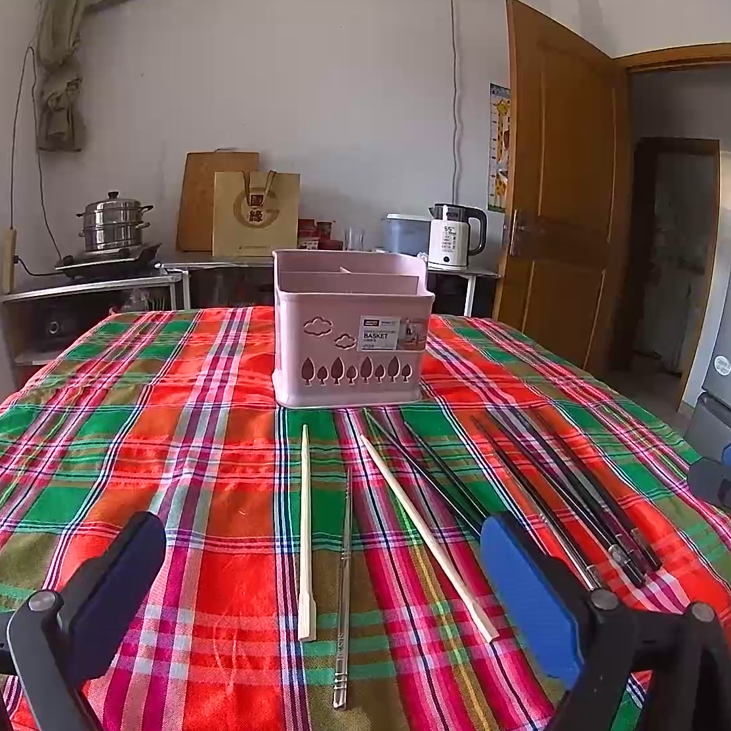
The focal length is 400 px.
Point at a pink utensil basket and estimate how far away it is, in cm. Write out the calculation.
Location: (353, 315)
Edges: (276, 328), (427, 329)
Size in pixels = sqrt((427 - 276)^2 + (329 - 328)^2) = 151 px
Physical size ≈ 14.3 cm
Depth = focal length * physical size / size in pixels = 400 * 14.3 / 151 = 37.9 cm
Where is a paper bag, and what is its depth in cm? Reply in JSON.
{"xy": [254, 205], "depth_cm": 131.7}
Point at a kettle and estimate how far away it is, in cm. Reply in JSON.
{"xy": [451, 250], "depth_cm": 130.0}
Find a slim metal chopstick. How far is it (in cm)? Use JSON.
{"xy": [346, 537], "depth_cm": 23.2}
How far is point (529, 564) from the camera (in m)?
0.078
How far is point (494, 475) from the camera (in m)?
0.293
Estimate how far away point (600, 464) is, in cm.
30.3
